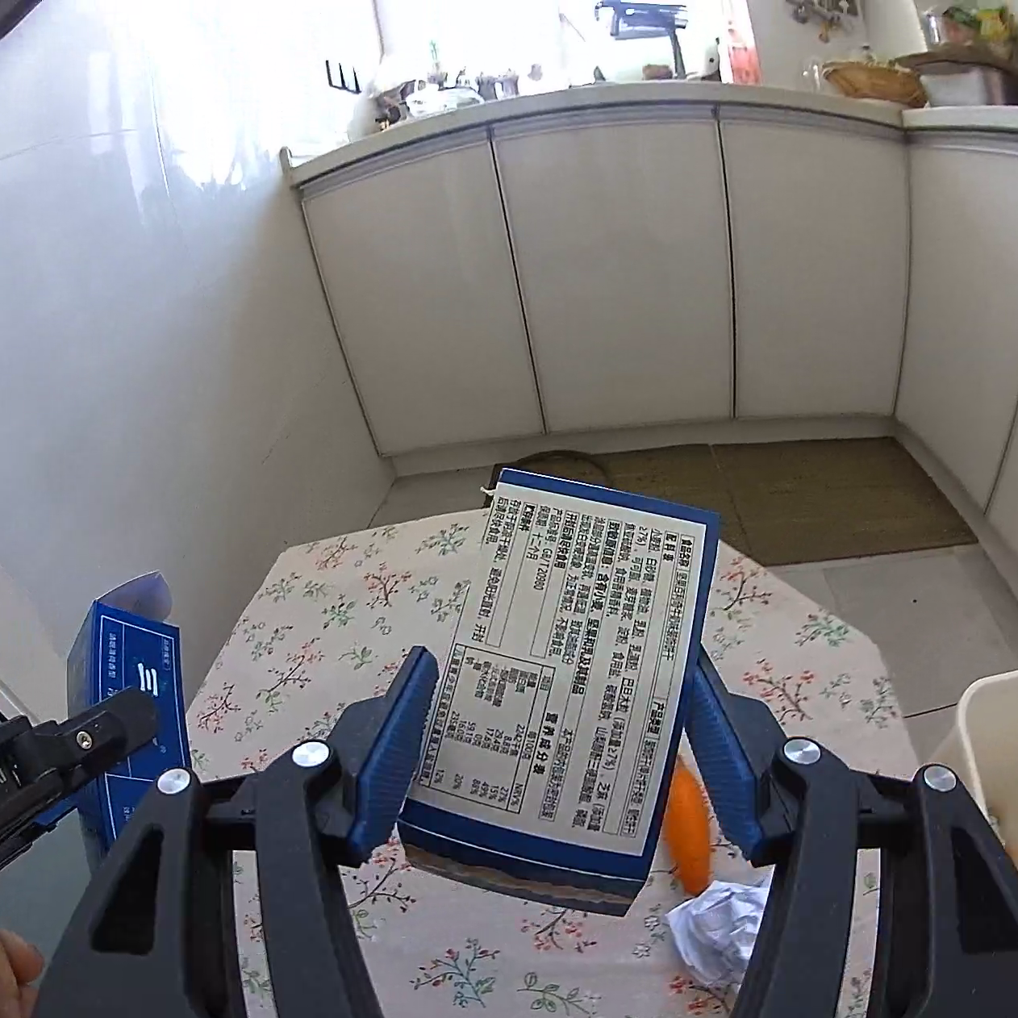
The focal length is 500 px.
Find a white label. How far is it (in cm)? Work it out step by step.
Location: (566, 669)
Endpoints: (454, 641), (679, 693)
Apparent size = √((679 - 454)² + (693 - 641)²) = 231 px
Actual size ≈ 5.3 cm
Distance = focal length × actual size / apparent size = 500 × 5.3 / 231 = 11.5 cm
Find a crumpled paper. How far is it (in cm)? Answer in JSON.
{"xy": [716, 927], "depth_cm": 17.7}
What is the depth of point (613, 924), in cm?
21.7
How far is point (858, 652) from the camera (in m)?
0.333
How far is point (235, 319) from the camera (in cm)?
62.9
